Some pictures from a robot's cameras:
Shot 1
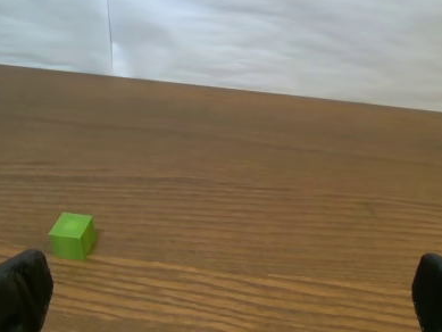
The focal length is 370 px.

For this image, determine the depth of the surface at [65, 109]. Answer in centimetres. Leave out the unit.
52
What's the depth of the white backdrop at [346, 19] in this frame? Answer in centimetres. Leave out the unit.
54
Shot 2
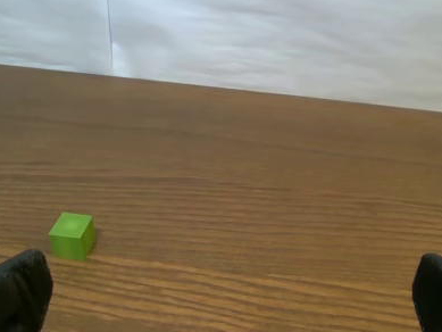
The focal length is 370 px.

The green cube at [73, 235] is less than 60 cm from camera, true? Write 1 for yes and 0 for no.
1
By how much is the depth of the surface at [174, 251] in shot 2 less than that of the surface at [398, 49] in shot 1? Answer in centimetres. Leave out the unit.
23
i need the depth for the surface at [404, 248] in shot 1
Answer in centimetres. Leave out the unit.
34
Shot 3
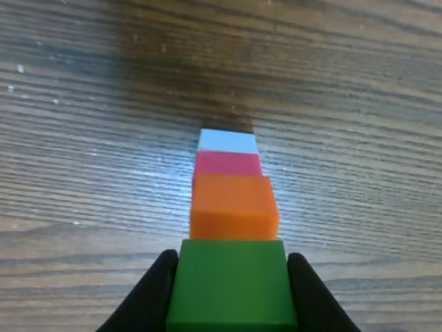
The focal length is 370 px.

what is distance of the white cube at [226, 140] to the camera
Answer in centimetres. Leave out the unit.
17
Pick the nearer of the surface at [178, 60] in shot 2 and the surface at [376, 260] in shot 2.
surface at [376, 260] in shot 2
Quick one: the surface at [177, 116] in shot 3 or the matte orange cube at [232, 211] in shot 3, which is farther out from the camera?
surface at [177, 116] in shot 3
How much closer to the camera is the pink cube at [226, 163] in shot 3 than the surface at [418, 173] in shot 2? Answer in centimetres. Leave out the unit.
31
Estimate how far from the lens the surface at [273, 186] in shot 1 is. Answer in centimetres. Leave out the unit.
41
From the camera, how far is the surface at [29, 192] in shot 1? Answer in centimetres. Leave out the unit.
37
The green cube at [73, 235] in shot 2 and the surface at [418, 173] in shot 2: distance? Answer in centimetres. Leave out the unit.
40
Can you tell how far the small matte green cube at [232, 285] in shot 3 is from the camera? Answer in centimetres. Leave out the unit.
8
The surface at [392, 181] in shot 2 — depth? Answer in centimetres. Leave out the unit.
43
